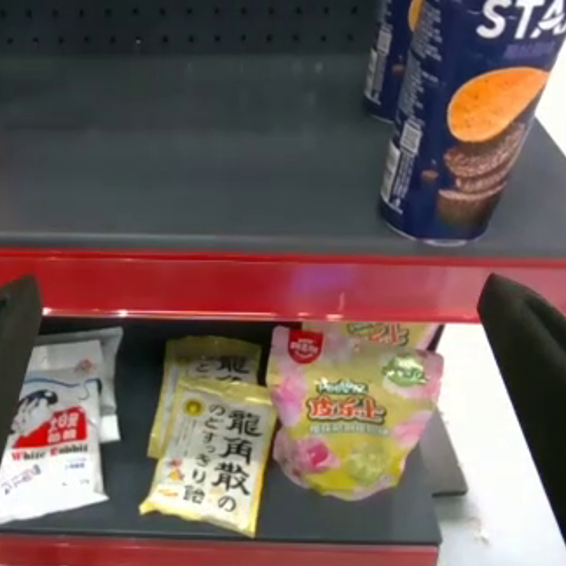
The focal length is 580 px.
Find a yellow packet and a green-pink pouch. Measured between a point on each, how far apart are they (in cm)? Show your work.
Yellow packet: at (215, 435), depth ≈ 71.4 cm
Green-pink pouch: at (357, 420), depth ≈ 61.5 cm
Difference across the image ≈ 15.5 cm
Depth difference = 71.4 − 61.5 = 9.9 cm
Total distance = √(difference across the image² + depth difference²) = √(15.5² + 9.9²) = 18.4 cm
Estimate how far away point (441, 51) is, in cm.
25.8
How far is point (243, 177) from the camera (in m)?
0.383
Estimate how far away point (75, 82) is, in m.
0.506
